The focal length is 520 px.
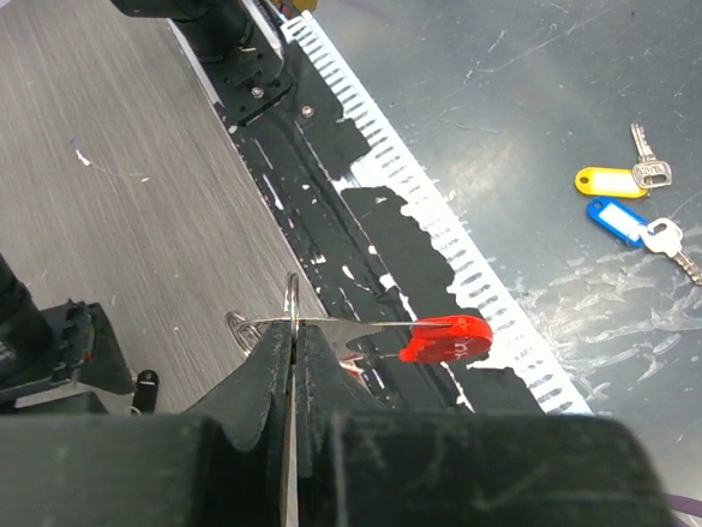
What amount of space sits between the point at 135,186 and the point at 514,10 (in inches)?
15.13

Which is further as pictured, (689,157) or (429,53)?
(429,53)

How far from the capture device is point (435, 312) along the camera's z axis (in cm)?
40.8

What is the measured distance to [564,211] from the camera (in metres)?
0.41

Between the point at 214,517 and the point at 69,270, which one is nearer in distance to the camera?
the point at 214,517

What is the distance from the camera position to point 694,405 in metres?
0.36

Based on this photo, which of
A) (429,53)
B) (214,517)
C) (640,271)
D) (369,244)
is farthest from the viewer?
(429,53)

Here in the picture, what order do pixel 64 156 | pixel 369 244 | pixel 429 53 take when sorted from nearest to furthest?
1. pixel 369 244
2. pixel 429 53
3. pixel 64 156

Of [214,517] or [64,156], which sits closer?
[214,517]

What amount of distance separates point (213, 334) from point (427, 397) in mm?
190

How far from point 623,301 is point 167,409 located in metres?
0.37

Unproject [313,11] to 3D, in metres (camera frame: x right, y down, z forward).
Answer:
(-0.037, -0.246, 0.506)

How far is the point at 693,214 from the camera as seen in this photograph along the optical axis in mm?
386

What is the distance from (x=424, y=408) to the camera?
0.39 meters

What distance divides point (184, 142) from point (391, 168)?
0.21 meters

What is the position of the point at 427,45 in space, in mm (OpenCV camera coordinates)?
(66, -192, 467)

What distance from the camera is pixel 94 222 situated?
506 millimetres

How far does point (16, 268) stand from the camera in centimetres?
51.5

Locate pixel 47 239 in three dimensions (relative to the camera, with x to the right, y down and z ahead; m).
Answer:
(-0.319, -0.025, 0.514)

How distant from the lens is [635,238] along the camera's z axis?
0.39m

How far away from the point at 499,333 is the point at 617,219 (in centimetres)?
11.6

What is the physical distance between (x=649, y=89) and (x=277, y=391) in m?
0.43

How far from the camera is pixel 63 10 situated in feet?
1.95
